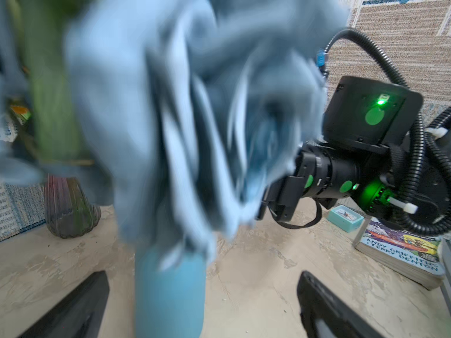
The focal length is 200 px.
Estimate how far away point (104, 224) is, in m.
0.465
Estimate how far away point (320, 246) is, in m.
0.460
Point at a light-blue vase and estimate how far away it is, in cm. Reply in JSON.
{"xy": [169, 291], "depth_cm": 20.7}
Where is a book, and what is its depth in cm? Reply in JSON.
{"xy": [403, 250], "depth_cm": 43.5}
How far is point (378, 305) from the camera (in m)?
0.348
